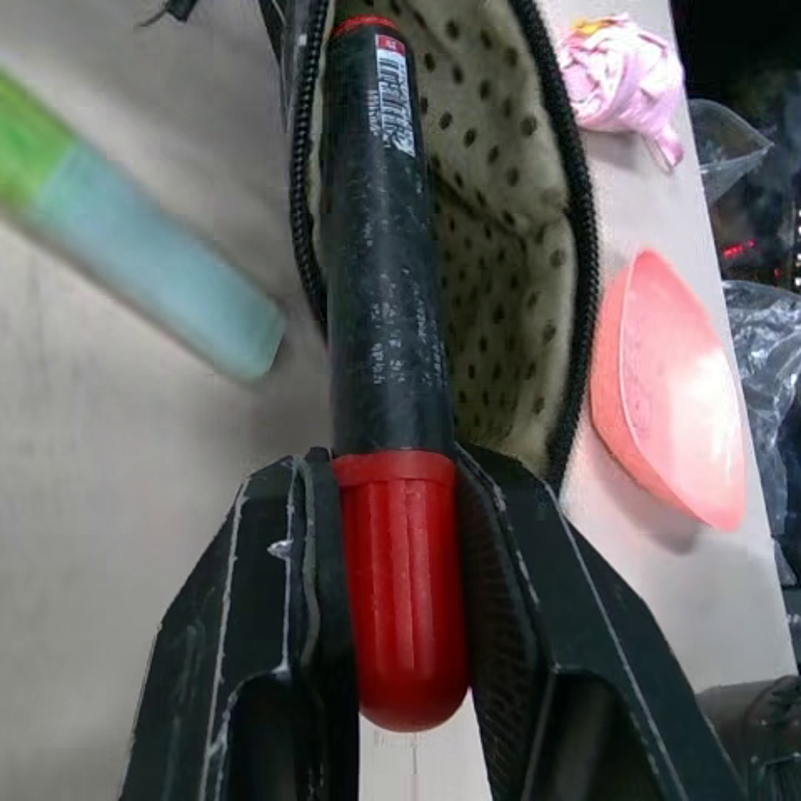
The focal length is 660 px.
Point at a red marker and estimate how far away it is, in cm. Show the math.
Location: (379, 319)
Endpoints: (332, 376), (446, 370)
Size in the image = √((446 - 332)² + (376 - 370)²) = 114 px
Real size ≈ 1.7 cm
Distance from the camera = focal length × real size / size in the image = 660 × 1.7 / 114 = 9.8 cm
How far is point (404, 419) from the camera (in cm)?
9.2
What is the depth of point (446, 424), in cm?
9.5
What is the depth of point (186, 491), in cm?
17.8
